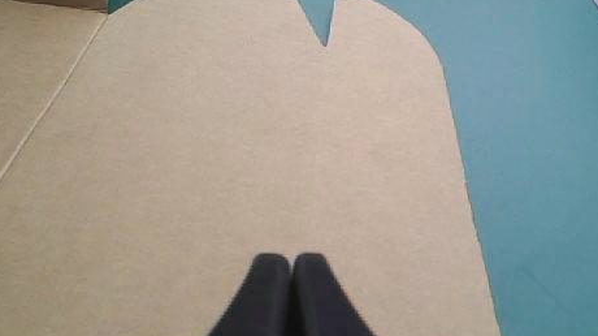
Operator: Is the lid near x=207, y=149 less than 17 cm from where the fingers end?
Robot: no
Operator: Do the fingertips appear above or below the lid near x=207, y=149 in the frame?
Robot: below
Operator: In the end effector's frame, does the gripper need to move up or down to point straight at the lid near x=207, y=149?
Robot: down
